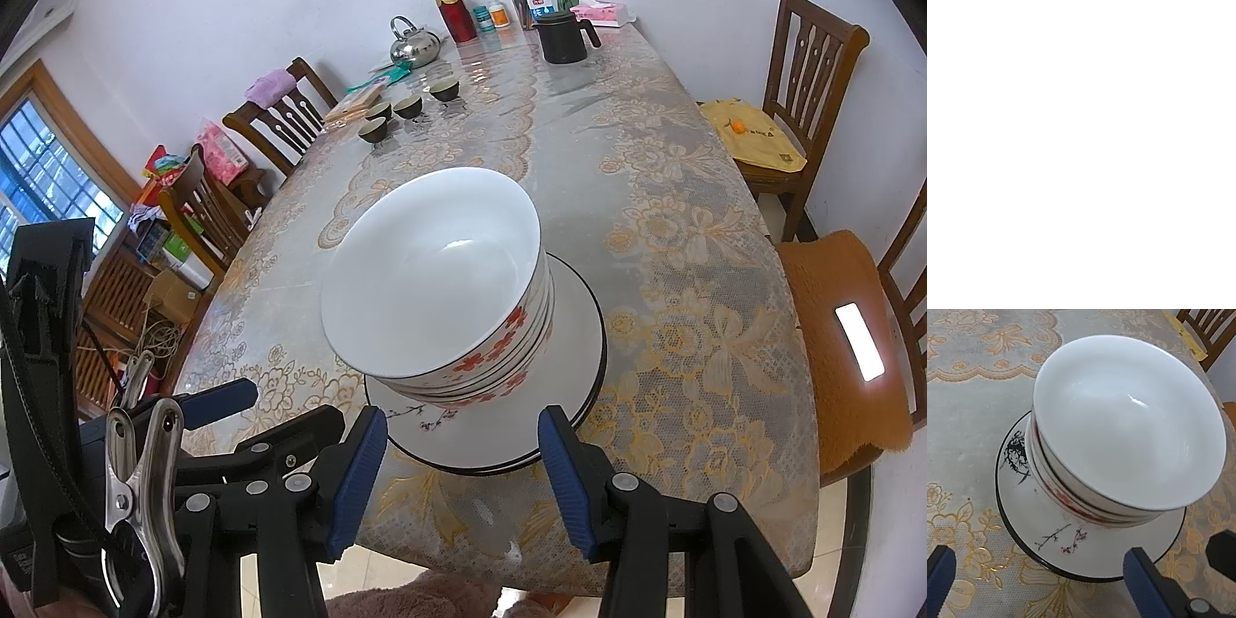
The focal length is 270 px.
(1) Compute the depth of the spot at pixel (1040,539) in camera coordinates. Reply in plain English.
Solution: The estimated depth of the spot at pixel (1040,539) from the camera is 0.212 m.
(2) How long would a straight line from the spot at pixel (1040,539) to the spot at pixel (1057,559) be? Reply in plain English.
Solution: The segment joining the spot at pixel (1040,539) and the spot at pixel (1057,559) has a length of 0.023 m.
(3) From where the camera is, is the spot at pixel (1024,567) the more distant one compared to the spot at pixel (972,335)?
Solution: No.
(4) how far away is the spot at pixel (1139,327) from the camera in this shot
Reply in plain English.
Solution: In this image, the depth of the spot at pixel (1139,327) is roughly 0.473 m.
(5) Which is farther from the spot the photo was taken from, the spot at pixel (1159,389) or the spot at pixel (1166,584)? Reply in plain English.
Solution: Depth comparison of the spot at pixel (1159,389) and the spot at pixel (1166,584): the farther is the spot at pixel (1159,389).
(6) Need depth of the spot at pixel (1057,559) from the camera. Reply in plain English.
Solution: The spot at pixel (1057,559) lies at roughly 0.200 m from the camera.
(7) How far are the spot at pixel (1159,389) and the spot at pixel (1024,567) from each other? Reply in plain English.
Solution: Going straight from the spot at pixel (1159,389) to the spot at pixel (1024,567) covers 0.187 m.
